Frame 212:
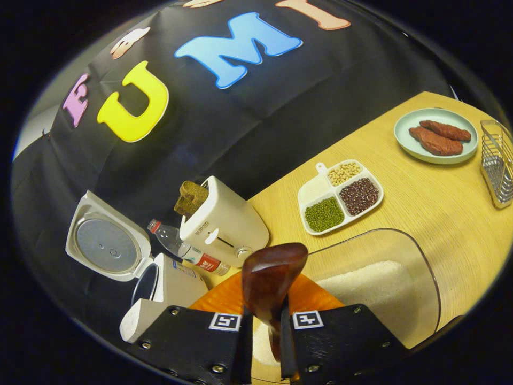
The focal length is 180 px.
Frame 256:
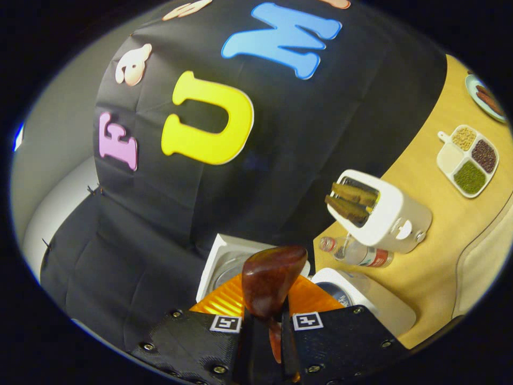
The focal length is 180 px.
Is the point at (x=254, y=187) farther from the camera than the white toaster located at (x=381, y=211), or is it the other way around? It would be the point at (x=254, y=187).
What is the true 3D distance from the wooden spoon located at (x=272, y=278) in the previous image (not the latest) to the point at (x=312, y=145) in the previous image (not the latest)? Roughly 0.535 m.
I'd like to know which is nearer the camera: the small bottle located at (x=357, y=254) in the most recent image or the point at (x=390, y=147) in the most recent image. The small bottle located at (x=357, y=254) in the most recent image is nearer.
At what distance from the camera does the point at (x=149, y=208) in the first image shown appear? That's 0.634 m.
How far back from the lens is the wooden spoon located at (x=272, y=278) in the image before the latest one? Depth: 0.067 m.
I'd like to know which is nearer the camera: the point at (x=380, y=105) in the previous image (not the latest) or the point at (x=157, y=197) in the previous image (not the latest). That would be the point at (x=380, y=105) in the previous image (not the latest).
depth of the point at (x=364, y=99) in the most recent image Looks like 0.352 m.
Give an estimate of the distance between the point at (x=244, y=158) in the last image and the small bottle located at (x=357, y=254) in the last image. Looks like 0.436 m.
